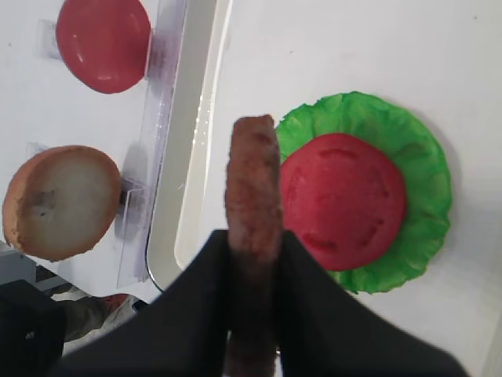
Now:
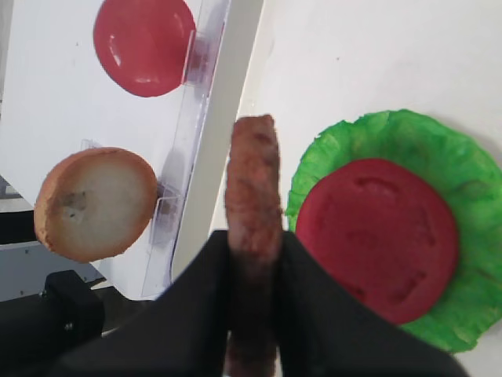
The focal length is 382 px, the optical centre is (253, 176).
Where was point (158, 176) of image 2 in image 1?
[121, 170]
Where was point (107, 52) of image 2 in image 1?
[70, 50]
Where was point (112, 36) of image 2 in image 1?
[75, 35]
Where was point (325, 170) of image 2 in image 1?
[291, 147]
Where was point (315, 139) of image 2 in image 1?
[281, 122]
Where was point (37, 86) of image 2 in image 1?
out of view
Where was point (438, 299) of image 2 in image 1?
[393, 240]
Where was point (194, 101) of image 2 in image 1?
[154, 96]
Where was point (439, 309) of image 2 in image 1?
[394, 248]
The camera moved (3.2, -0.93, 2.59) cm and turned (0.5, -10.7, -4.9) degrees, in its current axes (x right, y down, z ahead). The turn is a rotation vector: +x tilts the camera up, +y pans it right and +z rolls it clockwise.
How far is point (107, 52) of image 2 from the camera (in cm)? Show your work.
Same point in image 1: (70, 50)
Lens distortion: small
Without the rotation = (70, 50) rotated by (-0.5, 10.7, 4.9) degrees = (162, 50)
Parallax in x = 162 - 107 = 55 px
Pixels from centre = 162 - 253 = -91 px
Depth = (focal length * move right - pixels from centre * move ahead) / parallax = (382 * 3.2 - (-91) * 2.59) / 55 = (1222.4 - (-235.69)) / 55 = 1458.09 / 55 = 26.5 cm
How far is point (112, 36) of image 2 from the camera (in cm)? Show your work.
Same point in image 1: (75, 35)
Lens distortion: small
Without the rotation = (75, 35) rotated by (-0.5, 10.7, 4.9) degrees = (167, 37)
Parallax in x = 167 - 112 = 55 px
Pixels from centre = 167 - 253 = -86 px
Depth = (focal length * move right - pixels from centre * move ahead) / parallax = (382 * 3.2 - (-86) * 2.59) / 55 = (1222.4 - (-222.74)) / 55 = 1445.14 / 55 = 26.3 cm
